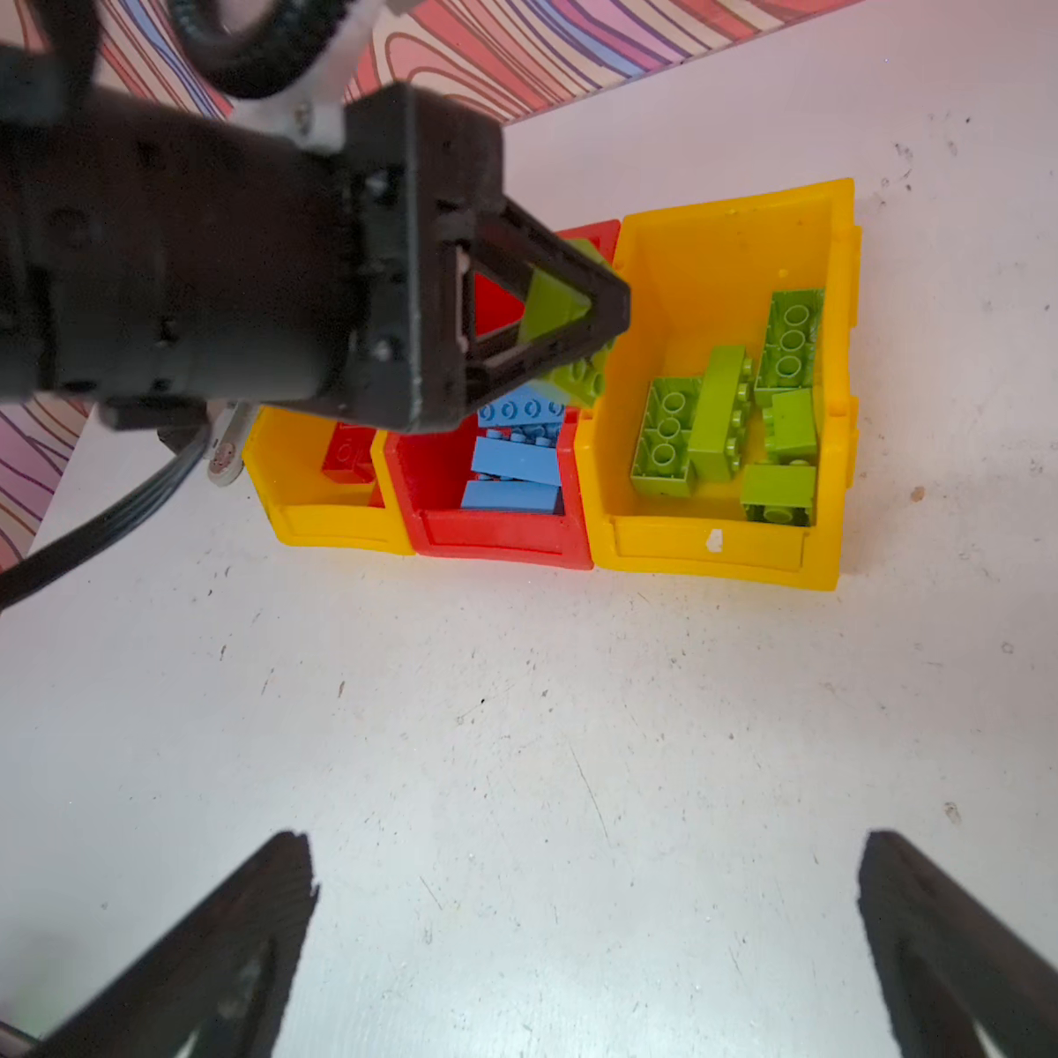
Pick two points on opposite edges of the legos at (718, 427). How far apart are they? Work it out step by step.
Actual size ≈ 7.2 cm
Edges: (707, 480), (736, 345)
Size in the image = √((736 - 707)² + (480 - 345)²) = 138 px
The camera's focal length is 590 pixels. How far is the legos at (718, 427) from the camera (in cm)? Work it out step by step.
Distance = focal length · actual size / size in the image = 590 · 7.2 / 138 = 30.8 cm
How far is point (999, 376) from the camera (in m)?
0.304
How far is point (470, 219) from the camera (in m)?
0.132
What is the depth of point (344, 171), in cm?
13.3
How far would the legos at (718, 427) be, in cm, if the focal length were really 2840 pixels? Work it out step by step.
Distance = focal length · actual size / size in the image = 2840 · 7.2 / 138 = 148.2 cm
